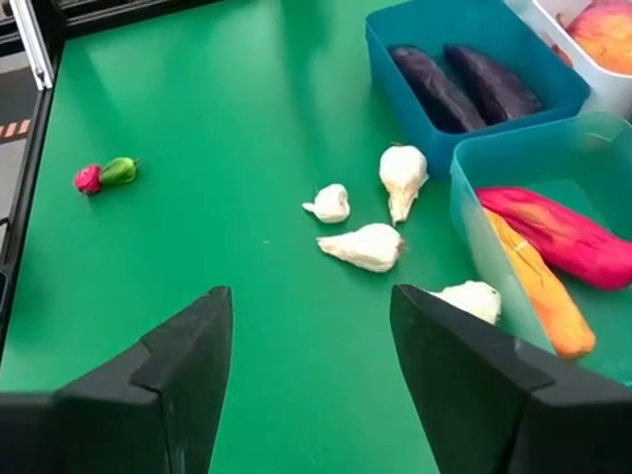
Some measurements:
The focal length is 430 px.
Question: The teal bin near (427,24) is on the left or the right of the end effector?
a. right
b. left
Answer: a

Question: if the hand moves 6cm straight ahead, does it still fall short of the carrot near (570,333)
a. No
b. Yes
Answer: b

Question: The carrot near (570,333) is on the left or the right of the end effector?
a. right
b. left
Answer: a

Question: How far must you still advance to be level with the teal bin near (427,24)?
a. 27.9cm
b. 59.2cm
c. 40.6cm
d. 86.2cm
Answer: c

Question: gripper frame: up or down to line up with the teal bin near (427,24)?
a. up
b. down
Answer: a

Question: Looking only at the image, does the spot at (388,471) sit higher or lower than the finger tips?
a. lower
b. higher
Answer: a

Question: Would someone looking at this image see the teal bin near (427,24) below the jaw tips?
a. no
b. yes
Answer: a

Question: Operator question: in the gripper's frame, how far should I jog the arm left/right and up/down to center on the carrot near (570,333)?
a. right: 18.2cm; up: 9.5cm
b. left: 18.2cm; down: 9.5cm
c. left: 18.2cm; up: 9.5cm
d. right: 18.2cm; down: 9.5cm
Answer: d

